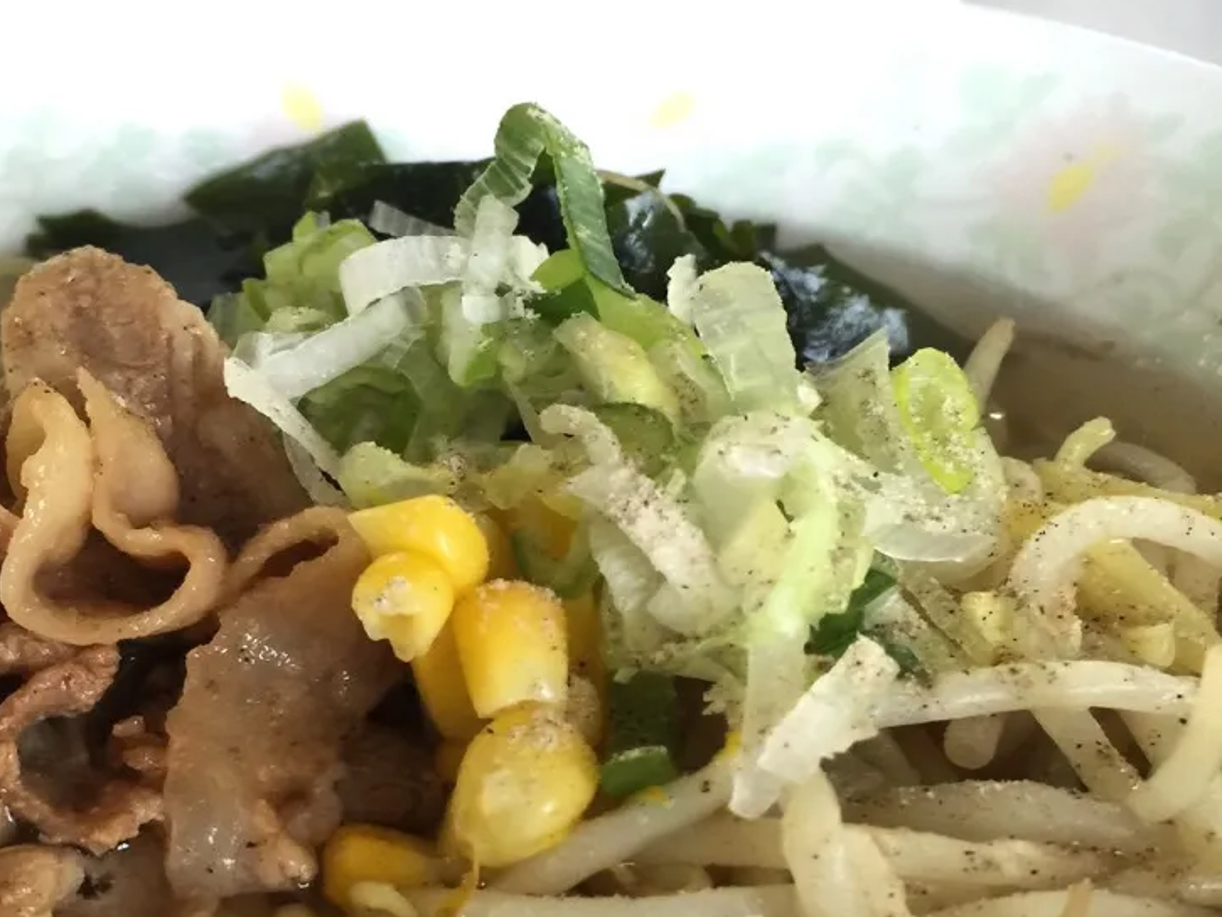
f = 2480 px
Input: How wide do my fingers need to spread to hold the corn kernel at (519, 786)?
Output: 0.010 meters
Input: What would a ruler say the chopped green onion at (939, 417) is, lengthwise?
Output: 0.012 meters
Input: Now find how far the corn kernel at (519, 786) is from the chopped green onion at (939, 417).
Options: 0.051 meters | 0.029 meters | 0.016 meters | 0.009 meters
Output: 0.051 meters
